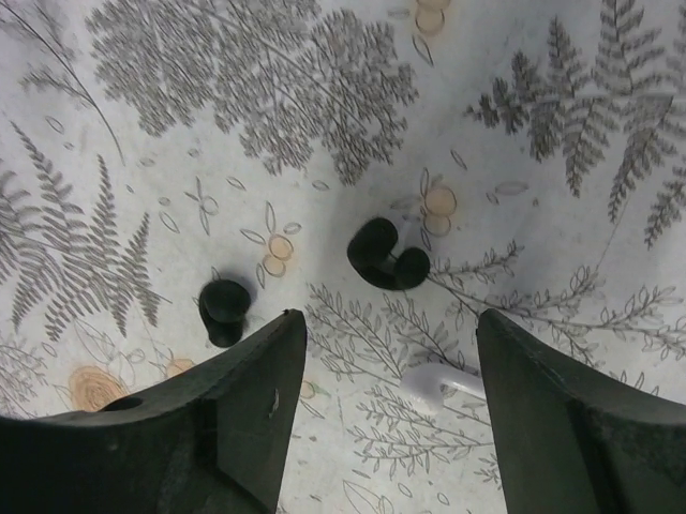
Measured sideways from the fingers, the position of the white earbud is 14mm right.
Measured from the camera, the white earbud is 167mm away.
